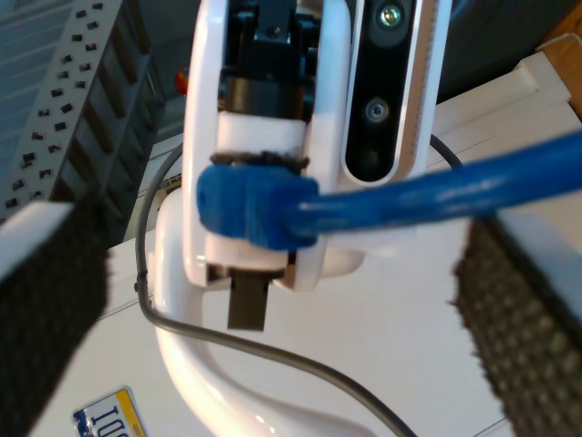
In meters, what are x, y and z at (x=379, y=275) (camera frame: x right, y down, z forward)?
(0.261, 0.169, 1.626)

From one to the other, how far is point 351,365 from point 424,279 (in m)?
0.331

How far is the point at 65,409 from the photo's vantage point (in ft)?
4.851

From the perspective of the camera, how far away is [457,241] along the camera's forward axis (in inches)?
66.40

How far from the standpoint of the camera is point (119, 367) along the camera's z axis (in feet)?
4.980

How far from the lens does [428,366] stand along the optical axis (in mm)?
1576

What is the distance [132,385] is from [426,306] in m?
0.847

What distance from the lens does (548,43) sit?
190.5cm

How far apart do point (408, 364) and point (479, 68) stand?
0.913 meters

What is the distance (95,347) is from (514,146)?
56.15 inches

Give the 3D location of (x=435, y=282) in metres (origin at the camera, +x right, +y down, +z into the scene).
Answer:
(0.427, 0.189, 1.639)

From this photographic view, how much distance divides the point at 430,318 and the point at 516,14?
856 mm

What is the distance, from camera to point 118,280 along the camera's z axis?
1566mm

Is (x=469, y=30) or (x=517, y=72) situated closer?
(x=469, y=30)

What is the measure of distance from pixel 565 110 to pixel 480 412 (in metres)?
1.055

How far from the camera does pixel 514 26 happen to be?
1.525 metres

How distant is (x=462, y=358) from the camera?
1595 millimetres

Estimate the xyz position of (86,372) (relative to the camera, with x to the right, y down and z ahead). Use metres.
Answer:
(-0.549, 0.414, 1.510)

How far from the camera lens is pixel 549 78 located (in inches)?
75.65
